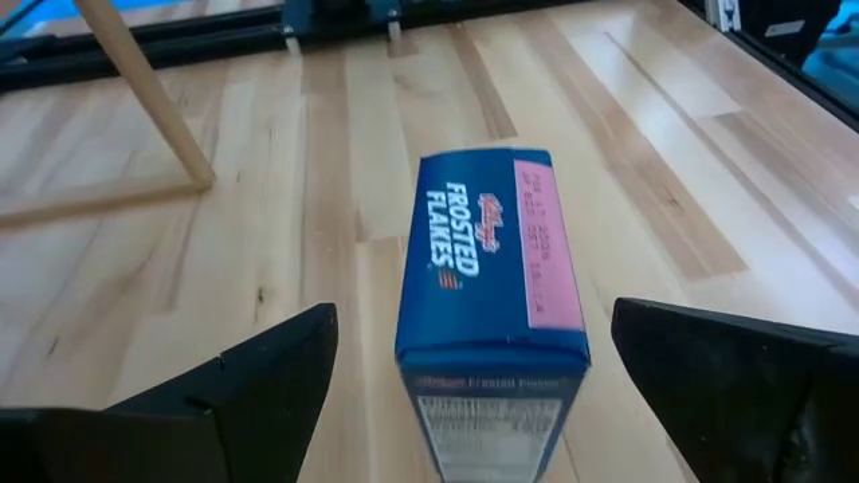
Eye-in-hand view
<question>Quick one: lateral offset from the jaws to the blue cereal box near [493, 357]?</question>
<answer>3 mm to the right.</answer>
<question>Tell me the distance between the camera and the blue cereal box near [493, 357].</question>
<answer>Estimated at 94 mm.</answer>
